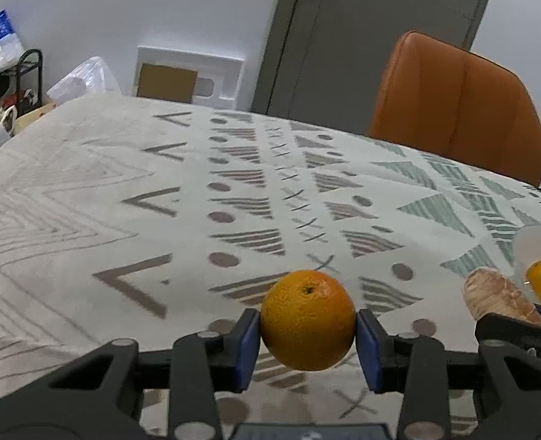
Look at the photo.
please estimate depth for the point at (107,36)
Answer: Around 142.6 centimetres
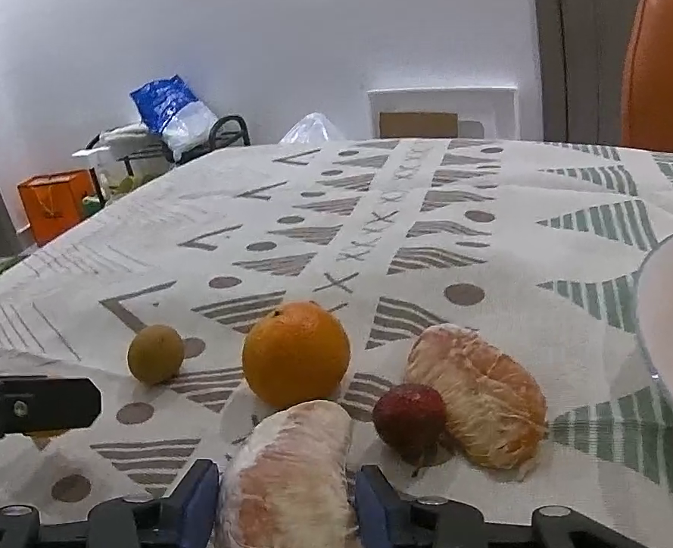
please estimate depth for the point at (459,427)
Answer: Around 18.5 centimetres
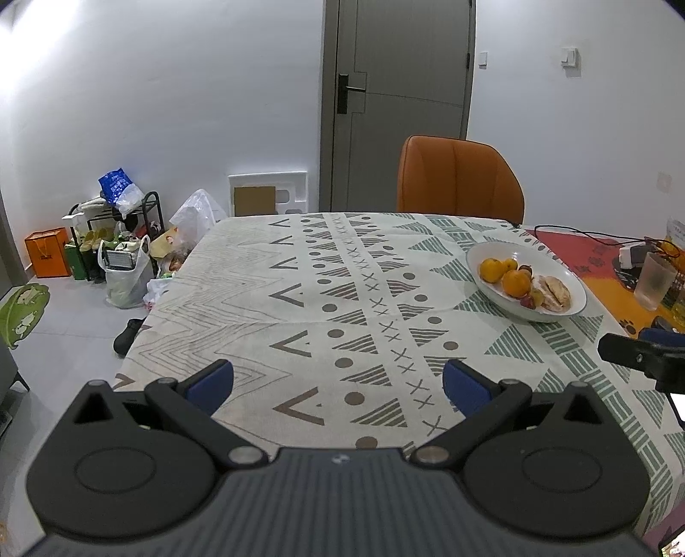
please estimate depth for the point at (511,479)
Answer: Around 4.7 centimetres
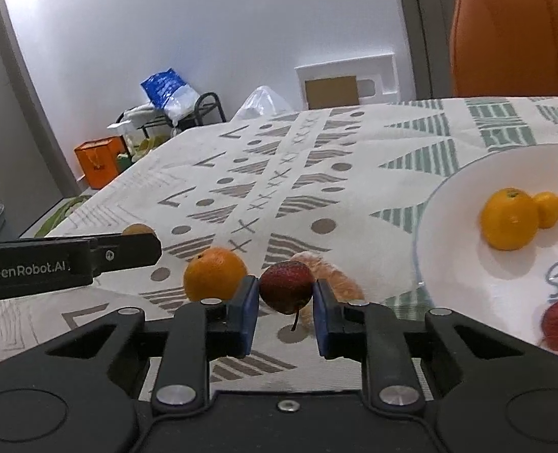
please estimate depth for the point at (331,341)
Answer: Around 9.5 centimetres
